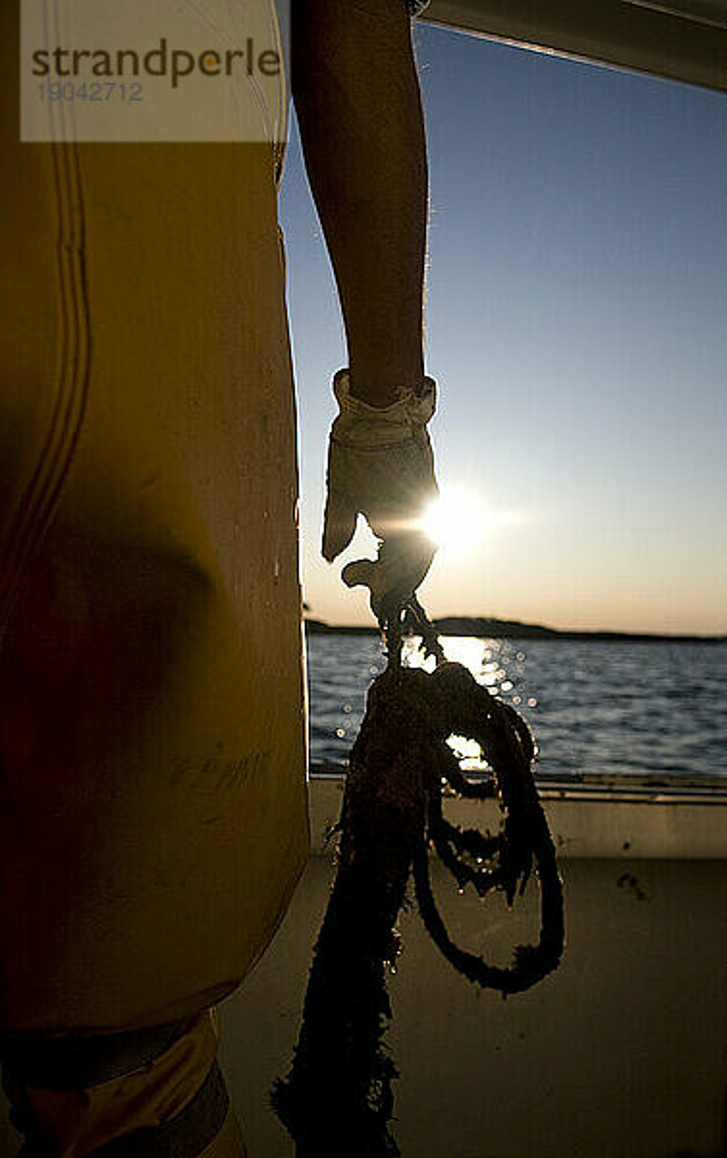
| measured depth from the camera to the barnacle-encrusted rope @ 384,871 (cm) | 115.9 |
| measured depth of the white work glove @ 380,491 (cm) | 136.4 |
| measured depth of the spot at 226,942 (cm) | 96.5 |
